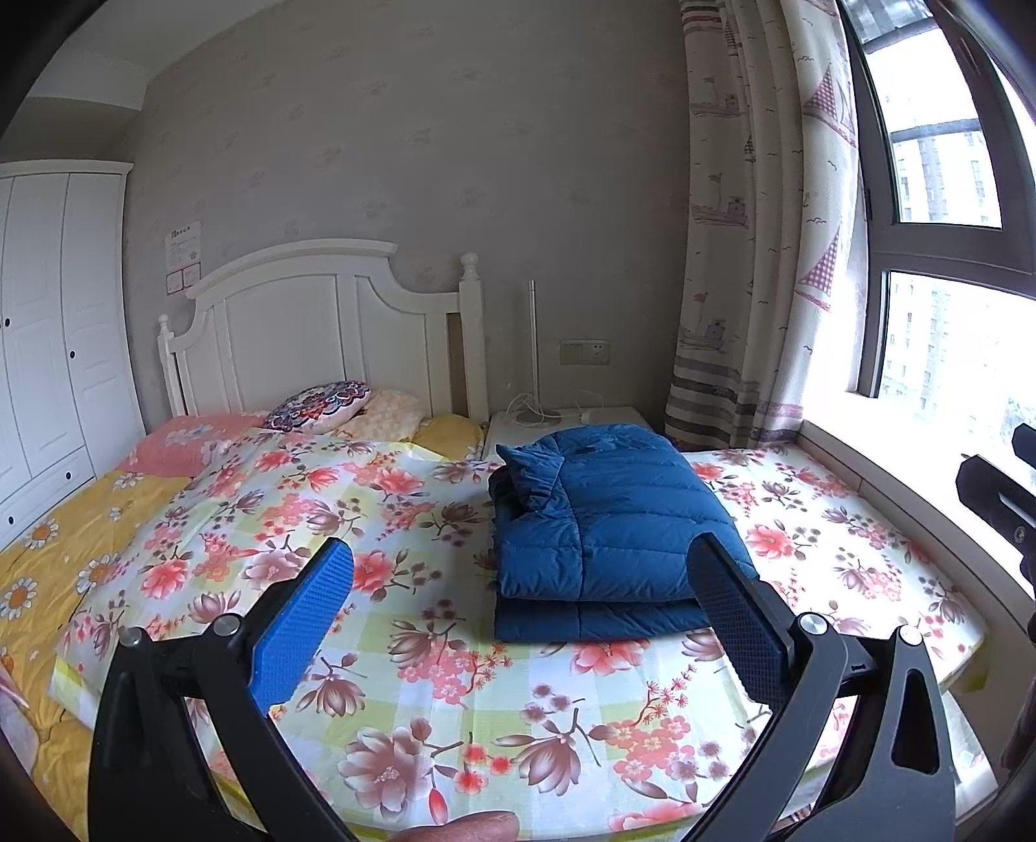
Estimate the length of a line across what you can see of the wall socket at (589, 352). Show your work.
Physical size ≈ 16.9 cm
Opposite edges: (560, 352), (610, 352)
Size in pixels = 610 - 560 = 50 px
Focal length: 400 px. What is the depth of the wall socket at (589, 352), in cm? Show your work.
Depth = focal length · physical size / size in pixels = 400 · 16.9 / 50 = 135.2 cm
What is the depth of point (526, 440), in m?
1.120
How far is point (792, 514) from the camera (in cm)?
47.1
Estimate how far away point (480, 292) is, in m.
1.193
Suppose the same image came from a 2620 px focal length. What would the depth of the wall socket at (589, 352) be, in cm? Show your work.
Depth = focal length · physical size / size in pixels = 2620 · 16.9 / 50 = 885.6 cm
